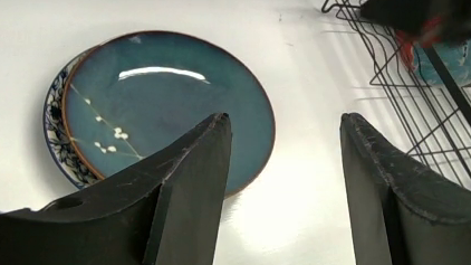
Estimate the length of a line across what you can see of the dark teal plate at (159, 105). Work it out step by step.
Actual size ≈ 22.1 cm
Edge pixels: (43, 105), (274, 117)
Size in the image = √((274 - 43)² + (117 - 105)²) = 231 px
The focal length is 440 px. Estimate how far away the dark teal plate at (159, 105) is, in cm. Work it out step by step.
Distance from the camera = focal length × actual size / size in the image = 440 × 22.1 / 231 = 42.1 cm
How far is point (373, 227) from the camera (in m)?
0.090
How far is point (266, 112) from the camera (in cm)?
47.9
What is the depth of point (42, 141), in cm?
39.1
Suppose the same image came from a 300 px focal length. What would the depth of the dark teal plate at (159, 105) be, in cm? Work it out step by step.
Distance from the camera = focal length × actual size / size in the image = 300 × 22.1 / 231 = 28.7 cm
